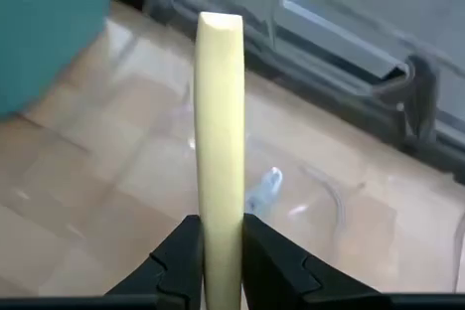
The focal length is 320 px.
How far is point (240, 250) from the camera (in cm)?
9.5
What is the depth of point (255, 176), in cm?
22.6
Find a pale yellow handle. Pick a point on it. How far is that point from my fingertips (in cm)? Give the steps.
Where the fingertips would meet: pixel (229, 234), depth: about 10.9 cm
Pale yellow handle: pixel (219, 99), depth: about 8.8 cm
Ahead = object depth - fingertip depth = 8.8 - 10.9 = -2.1 cm
Right of the fingertips: about -0.5 cm
Down from the fingertips: about -4.0 cm
Distance = sqrt(ahead^2 + right^2 + down^2) = sqrt((-2.1)^2 + (-0.5)^2 + (-4.0)^2) = 4.5 cm
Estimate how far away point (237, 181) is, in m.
0.092
